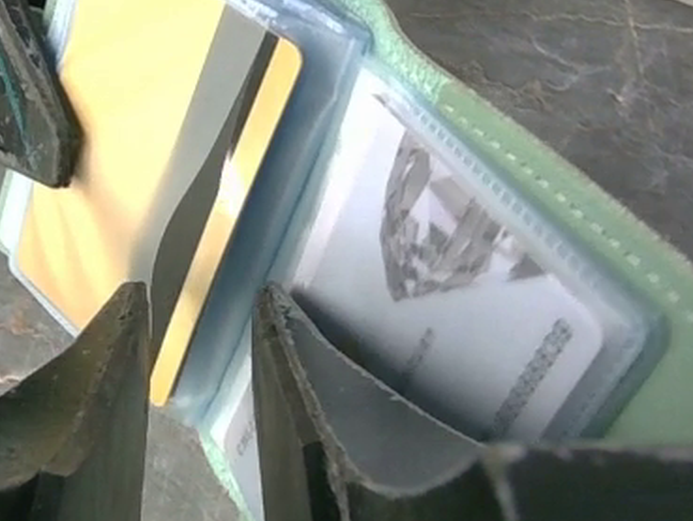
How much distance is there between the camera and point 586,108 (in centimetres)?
27.0

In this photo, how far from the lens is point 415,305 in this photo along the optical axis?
121mm

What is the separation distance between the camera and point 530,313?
0.357 feet

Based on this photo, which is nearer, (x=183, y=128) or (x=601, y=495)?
(x=601, y=495)

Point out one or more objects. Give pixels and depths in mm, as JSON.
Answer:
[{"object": "tan-gold credit card", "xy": [132, 110], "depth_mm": 151}, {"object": "pale card", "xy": [470, 260], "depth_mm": 113}]

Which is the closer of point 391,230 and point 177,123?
point 391,230

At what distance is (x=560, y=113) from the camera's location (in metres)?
0.27

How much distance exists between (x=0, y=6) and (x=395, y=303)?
10.8cm

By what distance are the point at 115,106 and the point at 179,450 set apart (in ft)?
0.59

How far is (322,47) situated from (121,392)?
0.06 m

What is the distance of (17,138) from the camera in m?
0.17

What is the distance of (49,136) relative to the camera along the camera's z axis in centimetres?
16.0

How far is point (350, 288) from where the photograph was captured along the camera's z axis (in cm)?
13.0

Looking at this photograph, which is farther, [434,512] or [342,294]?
[342,294]

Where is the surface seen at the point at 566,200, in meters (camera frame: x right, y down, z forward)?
(0.027, -0.008, 0.106)

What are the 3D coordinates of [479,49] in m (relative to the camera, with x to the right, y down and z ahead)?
(0.046, -0.074, 0.292)

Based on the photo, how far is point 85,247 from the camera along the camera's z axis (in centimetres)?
16.7

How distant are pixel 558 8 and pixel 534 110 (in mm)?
37
